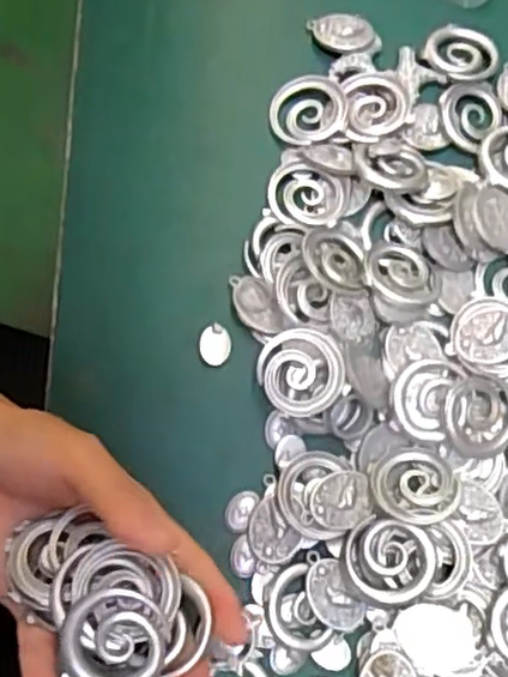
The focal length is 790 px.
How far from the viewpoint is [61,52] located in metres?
1.20

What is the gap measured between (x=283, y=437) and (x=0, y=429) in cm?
13.0

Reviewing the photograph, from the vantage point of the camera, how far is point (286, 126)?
40.5 cm

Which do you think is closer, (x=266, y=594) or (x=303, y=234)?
(x=266, y=594)

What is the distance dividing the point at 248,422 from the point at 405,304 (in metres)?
0.09

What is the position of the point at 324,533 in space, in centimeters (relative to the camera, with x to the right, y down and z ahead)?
(3.1, 8.7, 35.2)

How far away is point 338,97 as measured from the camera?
40.8 cm

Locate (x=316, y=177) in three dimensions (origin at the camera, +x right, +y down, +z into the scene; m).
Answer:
(0.031, -0.081, 0.399)

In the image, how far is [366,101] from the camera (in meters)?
0.41

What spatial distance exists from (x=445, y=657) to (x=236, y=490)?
4.48 inches

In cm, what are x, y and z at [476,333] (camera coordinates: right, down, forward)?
(10.3, -0.2, 37.3)

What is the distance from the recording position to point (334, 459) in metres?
0.37

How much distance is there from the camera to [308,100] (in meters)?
0.41

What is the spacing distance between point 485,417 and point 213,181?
6.81 inches

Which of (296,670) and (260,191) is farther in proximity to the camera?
(260,191)

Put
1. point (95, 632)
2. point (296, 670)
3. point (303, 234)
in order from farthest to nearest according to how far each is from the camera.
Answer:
point (303, 234), point (296, 670), point (95, 632)

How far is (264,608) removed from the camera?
0.35 meters

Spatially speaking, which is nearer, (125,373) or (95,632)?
(95,632)

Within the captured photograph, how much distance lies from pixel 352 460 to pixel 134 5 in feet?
0.88

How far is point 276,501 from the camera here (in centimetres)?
35.9

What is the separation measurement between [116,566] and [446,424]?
0.16m

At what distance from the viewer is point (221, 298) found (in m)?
0.38

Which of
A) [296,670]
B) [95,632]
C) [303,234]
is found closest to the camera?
[95,632]
